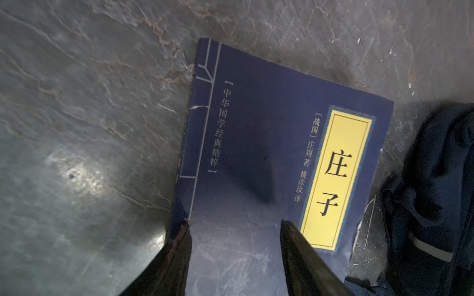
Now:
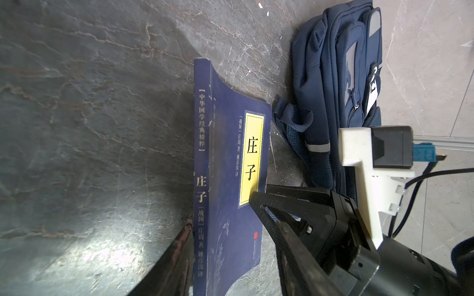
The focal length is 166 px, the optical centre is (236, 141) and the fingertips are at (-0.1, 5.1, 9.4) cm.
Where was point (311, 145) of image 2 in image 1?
[422, 241]
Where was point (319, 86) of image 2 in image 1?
[457, 187]
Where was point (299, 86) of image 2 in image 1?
[429, 174]
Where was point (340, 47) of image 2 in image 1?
out of view
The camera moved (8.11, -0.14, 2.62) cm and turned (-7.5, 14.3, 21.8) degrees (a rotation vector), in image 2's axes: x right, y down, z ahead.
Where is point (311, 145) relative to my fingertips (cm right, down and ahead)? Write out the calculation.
In image 1: (422, 241)
Lens distortion: small
Corrected for the turn = (422, 241) rotated by (7.5, -14.3, -21.8) degrees = (357, 147)
Parallax in x = 357 − 311 = 46 px
Pixels from centre = 357 − 236 = 121 px
Depth = (focal length × move right − pixels from centre × move ahead) ÷ parallax = (166 × 8.11 − 121 × 2.62) ÷ 46 = (1346.26 − 317.02) ÷ 46 = 1029.24 ÷ 46 = 22.4 cm
Right of the camera = (x − centre x) × depth ÷ focal length = (311 − 236) × 22.4 ÷ 166 = 10.1 cm
Down from the camera = (y − centre y) × depth ÷ focal length = (145 − 141) × 22.4 ÷ 166 = 0.5 cm
From the fingertips = (right, down, depth) − fingertips = (10.1, 0.5, 22.4) − (-0.1, 5.1, 9.4) = (10.2, -4.6, 13.0) cm
Would the fingertips close on that exact spot? no
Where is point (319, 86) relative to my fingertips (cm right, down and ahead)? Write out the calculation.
In image 1: (457, 187)
Lens distortion: small
Corrected for the turn = (457, 187) rotated by (7.5, -14.3, -21.8) degrees = (368, 98)
Parallax in x = 368 − 319 = 49 px
Pixels from centre = 368 − 236 = 132 px
Depth = (focal length × move right − pixels from centre × move ahead) ÷ parallax = (166 × 8.11 − 132 × 2.62) ÷ 49 = (1346.26 − 345.84) ÷ 49 = 1000.42 ÷ 49 = 20.4 cm
Right of the camera ≈ 10.2 cm
Down from the camera ≈ -6.3 cm
From the fingertips = (right, down, depth) − fingertips = (10.2, -6.3, 20.4) − (-0.1, 5.1, 9.4) = (10.3, -11.4, 11.0) cm
Would the fingertips close on that exact spot? no
